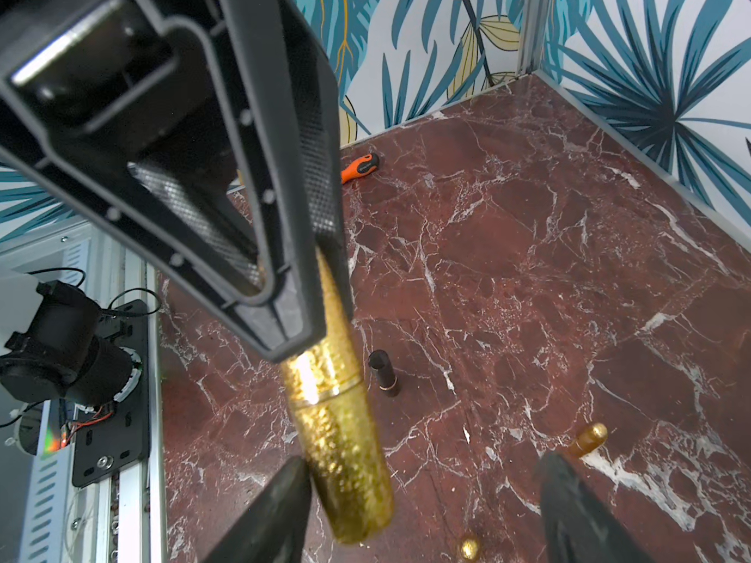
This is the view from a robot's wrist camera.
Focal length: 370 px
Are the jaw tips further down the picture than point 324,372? Yes
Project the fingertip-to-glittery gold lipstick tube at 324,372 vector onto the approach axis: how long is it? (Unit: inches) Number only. 0.2
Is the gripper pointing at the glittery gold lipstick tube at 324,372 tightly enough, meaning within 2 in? Yes
